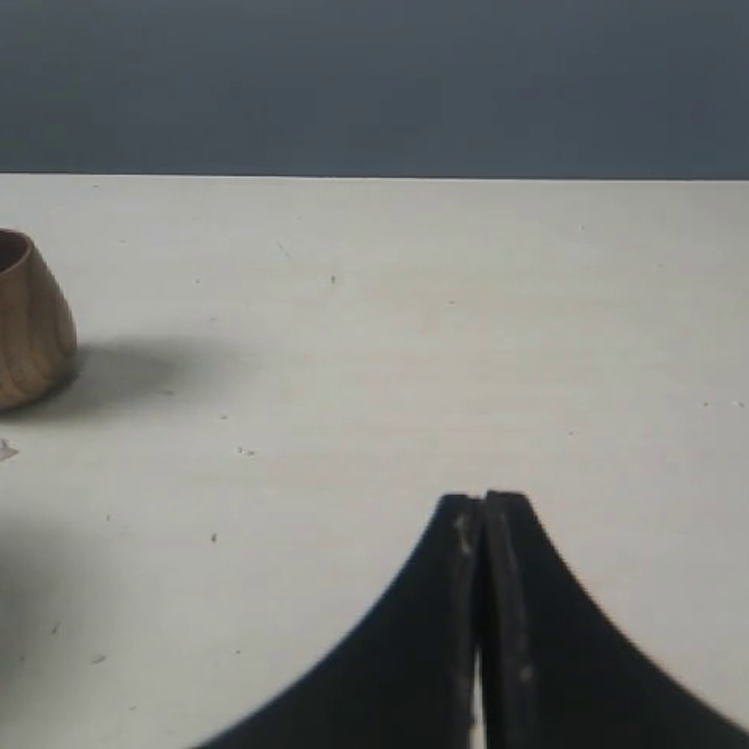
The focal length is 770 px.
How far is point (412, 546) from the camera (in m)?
0.337
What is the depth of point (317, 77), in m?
0.782
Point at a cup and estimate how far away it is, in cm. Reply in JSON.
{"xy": [31, 315], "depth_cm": 38.0}
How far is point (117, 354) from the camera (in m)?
0.449
